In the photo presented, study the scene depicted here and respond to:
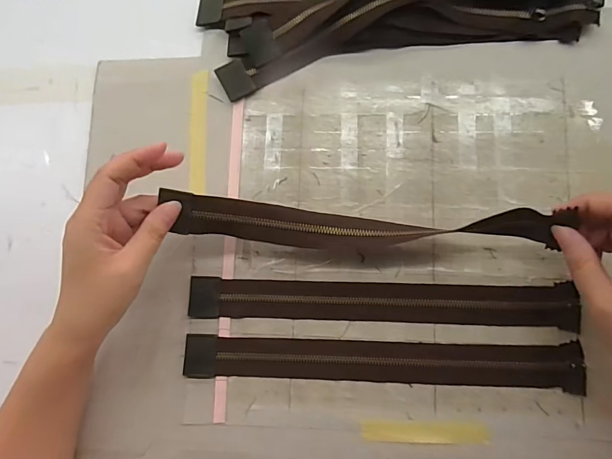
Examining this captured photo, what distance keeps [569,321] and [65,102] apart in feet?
1.610

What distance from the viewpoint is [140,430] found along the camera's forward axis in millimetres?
344

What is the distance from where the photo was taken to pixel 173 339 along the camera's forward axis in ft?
1.184

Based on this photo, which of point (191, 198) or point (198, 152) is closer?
point (191, 198)

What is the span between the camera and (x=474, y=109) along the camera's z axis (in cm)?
36.7

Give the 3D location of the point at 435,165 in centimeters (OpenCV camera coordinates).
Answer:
(11.5, -5.7, 36.7)

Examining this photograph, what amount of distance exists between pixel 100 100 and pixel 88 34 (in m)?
0.072

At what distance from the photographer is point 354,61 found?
1.254ft

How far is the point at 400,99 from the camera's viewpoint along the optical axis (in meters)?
0.375

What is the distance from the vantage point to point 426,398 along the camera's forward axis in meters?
0.336

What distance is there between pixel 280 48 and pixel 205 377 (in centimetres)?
29.9

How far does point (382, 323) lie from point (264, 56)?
0.262 meters

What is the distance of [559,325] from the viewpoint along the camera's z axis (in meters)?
0.335

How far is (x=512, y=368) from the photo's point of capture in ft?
1.097

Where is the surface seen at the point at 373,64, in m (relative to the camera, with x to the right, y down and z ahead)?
(0.062, -0.152, 0.380)

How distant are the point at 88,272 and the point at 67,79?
0.225m

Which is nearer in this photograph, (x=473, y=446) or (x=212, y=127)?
(x=473, y=446)

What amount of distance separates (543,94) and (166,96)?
0.343 meters

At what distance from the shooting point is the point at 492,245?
0.353 meters

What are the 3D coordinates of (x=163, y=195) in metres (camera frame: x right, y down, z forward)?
(-0.112, -0.027, 0.325)
